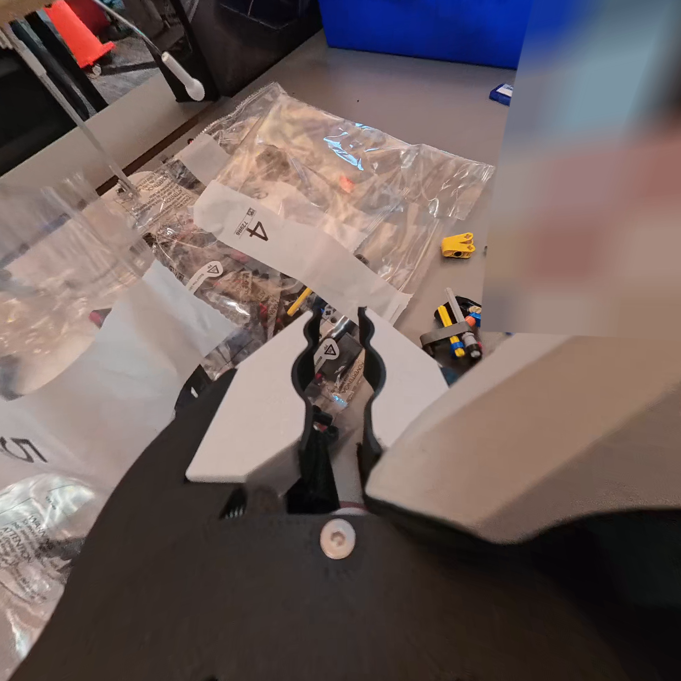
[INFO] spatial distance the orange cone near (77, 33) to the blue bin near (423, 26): 345 cm
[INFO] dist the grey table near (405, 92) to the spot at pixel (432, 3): 8 cm
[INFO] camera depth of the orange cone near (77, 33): 219 cm
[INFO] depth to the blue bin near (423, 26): 33 cm
